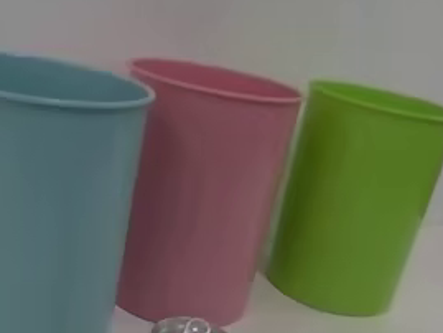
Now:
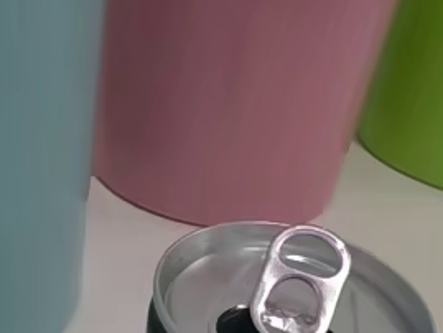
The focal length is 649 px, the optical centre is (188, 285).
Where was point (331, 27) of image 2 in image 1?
[236, 229]
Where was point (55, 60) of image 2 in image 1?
[112, 256]
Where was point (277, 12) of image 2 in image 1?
[208, 223]
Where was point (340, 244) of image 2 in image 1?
[207, 324]
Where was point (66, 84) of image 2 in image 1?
[115, 264]
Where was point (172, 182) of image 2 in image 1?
[156, 302]
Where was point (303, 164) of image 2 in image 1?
[227, 294]
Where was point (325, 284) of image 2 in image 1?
out of view
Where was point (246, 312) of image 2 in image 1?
out of view
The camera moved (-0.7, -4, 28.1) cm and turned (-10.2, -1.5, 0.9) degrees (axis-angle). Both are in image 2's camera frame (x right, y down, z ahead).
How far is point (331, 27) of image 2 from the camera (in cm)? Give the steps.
Same point in image 1: (236, 229)
Lens distortion: small
Without the rotation = (236, 229) rotated by (10.2, 1.5, -0.9) degrees = (253, 108)
Shift in y = 108 - 27 = 81 px
Pixels from centre = 108 - 285 = -177 px
Depth = (focal length * move down - pixels from centre * move ahead) / shift = (649 * (-4) - (-177) * 28.1) / 81 = (-2596 - (-4973.7)) / 81 = 2377.7 / 81 = 29.4 cm
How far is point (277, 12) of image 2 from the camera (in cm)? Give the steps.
Same point in image 1: (208, 223)
Lens distortion: small
Without the rotation = (208, 223) rotated by (10.2, 1.5, -0.9) degrees = (224, 102)
Shift in y = 102 - 12 = 90 px
Pixels from centre = 102 - 285 = -183 px
Depth = (focal length * move down - pixels from centre * move ahead) / shift = (649 * (-4) - (-183) * 28.1) / 90 = (-2596 - (-5142.3)) / 90 = 2546.3 / 90 = 28.3 cm
